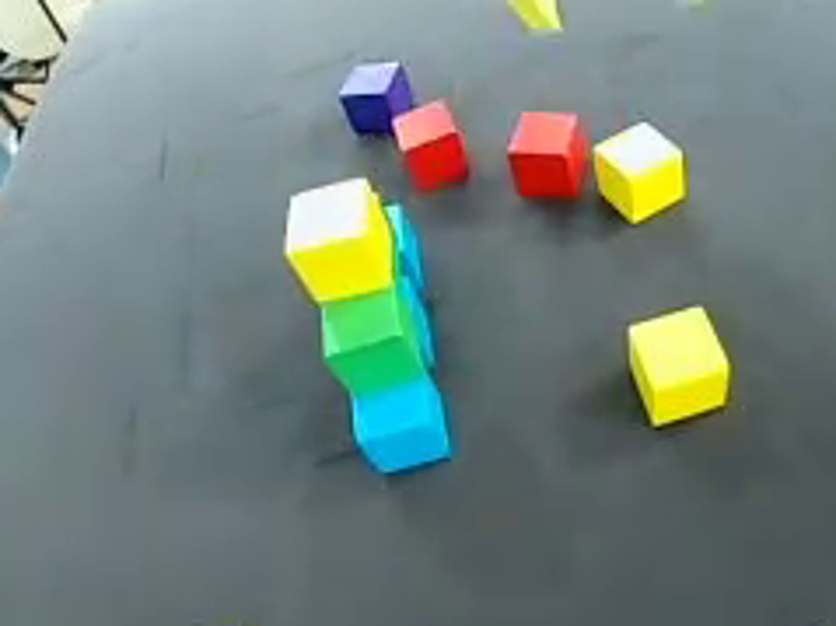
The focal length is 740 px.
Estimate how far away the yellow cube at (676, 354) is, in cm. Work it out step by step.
Actual size ≈ 4.0 cm
Opposite edges: (663, 315), (696, 414)
Size in the image = √((696 - 663)² + (414 - 315)²) = 104 px
Depth = focal length × actual size / size in the image = 740 × 4.0 / 104 = 28.5 cm
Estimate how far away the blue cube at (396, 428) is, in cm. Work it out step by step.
Actual size ≈ 3.3 cm
Opposite edges: (359, 439), (444, 416)
Size in the image = √((444 - 359)² + (439 - 416)²) = 88 px
Depth = focal length × actual size / size in the image = 740 × 3.3 / 88 = 27.8 cm
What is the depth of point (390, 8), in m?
0.49
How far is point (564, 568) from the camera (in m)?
0.27
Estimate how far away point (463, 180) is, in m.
0.38
